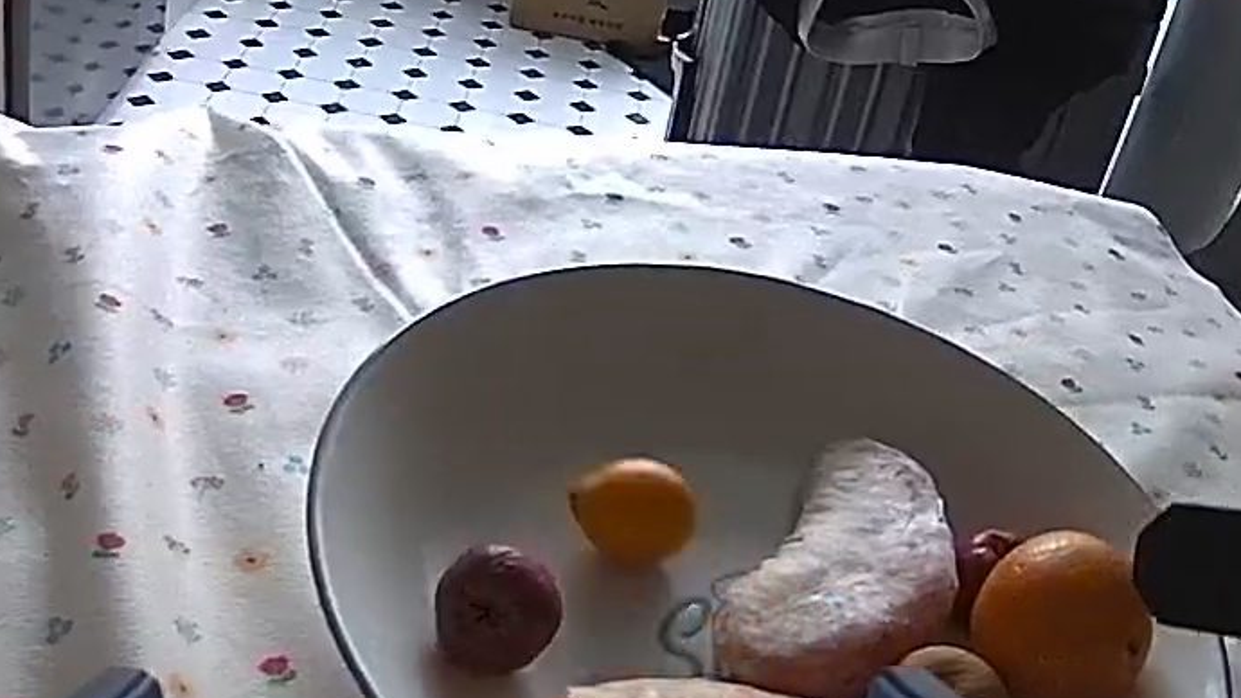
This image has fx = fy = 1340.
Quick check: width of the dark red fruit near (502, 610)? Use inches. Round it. 1
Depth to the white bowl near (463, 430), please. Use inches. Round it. 12
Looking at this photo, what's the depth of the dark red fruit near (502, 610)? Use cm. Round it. 27
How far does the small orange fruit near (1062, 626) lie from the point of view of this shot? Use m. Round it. 0.27
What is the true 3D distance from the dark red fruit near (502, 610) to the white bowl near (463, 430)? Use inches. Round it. 2
